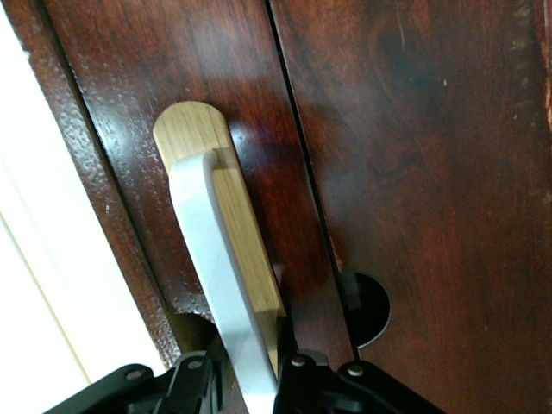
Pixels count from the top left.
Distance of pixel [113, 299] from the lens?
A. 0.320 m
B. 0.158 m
B.
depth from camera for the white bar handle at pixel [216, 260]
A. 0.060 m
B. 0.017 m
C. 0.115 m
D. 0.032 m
C.
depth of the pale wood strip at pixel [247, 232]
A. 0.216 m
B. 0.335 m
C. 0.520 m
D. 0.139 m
D.
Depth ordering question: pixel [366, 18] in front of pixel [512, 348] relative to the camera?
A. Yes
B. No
A.
